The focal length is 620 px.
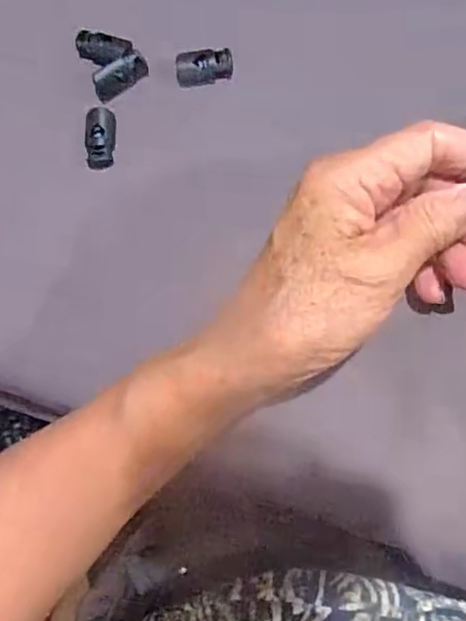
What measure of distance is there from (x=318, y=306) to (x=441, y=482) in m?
0.113

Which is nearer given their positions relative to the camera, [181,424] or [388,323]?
[181,424]

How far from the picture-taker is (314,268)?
0.731 feet

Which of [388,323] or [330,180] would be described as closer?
[330,180]

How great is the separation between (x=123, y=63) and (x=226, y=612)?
0.915 ft

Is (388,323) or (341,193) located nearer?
(341,193)

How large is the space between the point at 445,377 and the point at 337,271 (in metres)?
0.093

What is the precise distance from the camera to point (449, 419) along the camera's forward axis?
0.910ft

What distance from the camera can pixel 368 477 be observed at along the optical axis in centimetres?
28.0

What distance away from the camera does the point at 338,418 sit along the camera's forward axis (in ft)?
0.942

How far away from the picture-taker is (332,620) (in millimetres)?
285

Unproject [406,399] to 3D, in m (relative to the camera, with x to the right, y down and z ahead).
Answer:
(0.079, 0.041, 0.281)

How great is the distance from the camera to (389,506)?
0.276 m

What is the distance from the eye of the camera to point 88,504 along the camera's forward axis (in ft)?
0.851

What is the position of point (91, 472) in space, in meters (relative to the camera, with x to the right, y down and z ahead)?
(-0.057, 0.065, 0.249)

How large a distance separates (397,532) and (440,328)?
0.093 meters

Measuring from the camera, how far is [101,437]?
0.243 m

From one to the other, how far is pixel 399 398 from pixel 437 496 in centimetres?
4.5

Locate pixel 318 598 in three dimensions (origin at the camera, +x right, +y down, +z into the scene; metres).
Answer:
(0.041, 0.138, 0.293)

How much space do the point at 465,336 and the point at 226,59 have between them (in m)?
0.178

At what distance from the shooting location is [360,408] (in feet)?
0.937
